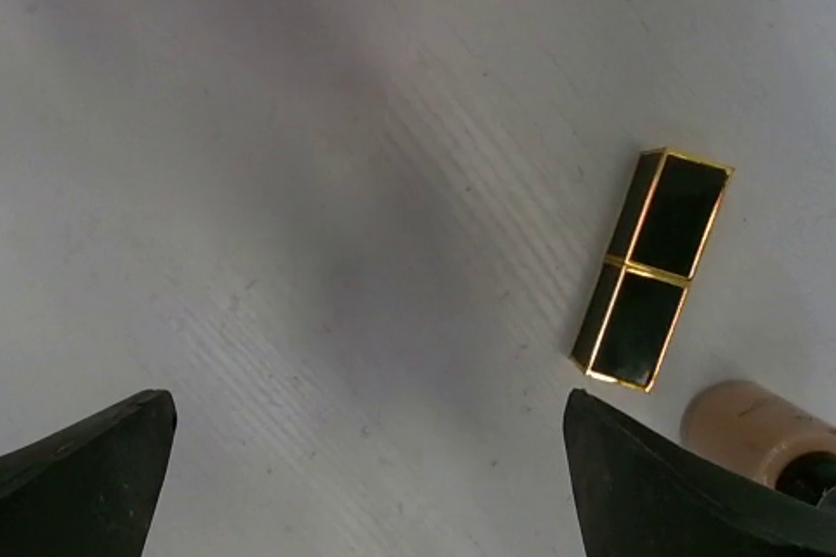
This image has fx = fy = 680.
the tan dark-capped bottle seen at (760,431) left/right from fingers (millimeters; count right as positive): +114
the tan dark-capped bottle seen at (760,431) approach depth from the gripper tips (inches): 0.9
